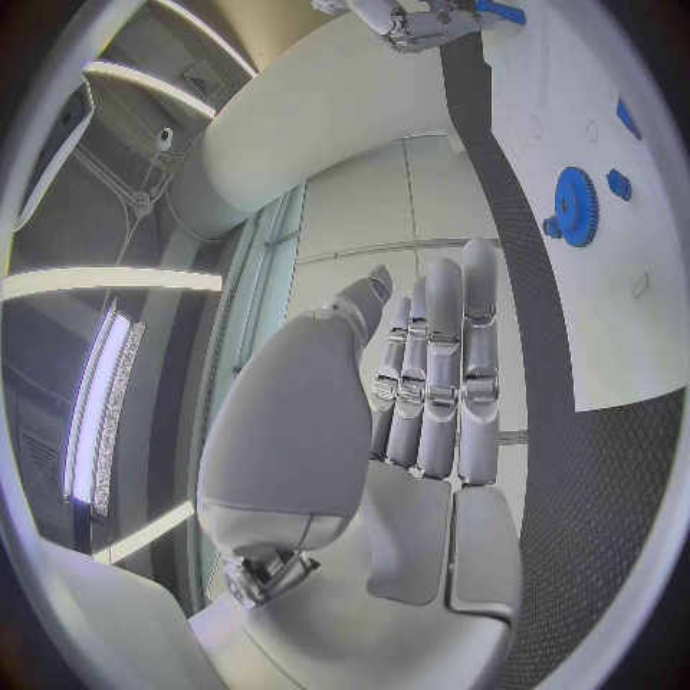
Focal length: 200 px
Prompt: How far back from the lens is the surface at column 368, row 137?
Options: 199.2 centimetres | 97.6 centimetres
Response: 97.6 centimetres

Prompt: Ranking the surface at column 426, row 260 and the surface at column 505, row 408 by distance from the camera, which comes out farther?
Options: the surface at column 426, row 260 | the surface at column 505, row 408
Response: the surface at column 426, row 260

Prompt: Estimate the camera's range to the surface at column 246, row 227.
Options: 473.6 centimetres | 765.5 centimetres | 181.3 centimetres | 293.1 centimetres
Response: 181.3 centimetres

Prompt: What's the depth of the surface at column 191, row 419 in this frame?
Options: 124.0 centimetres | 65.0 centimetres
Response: 124.0 centimetres

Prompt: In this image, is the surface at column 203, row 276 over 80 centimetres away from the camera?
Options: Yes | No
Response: Yes

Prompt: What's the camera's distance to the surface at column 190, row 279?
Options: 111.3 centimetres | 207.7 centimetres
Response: 111.3 centimetres

